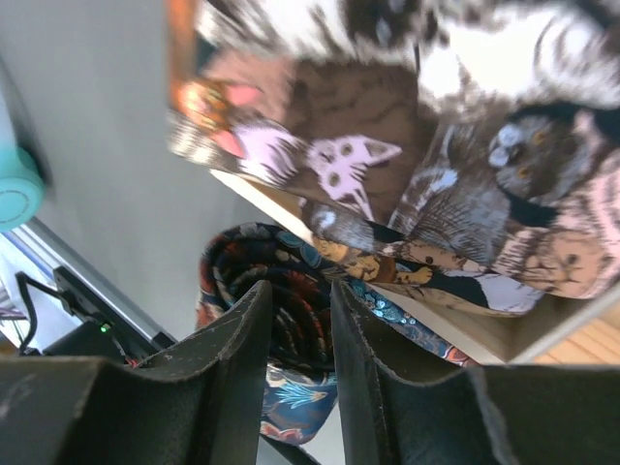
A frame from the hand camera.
Operator: Figure out the distance from the fingertips to the fabric near 253,252. Answer in cm.
Robot: 4.7 centimeters
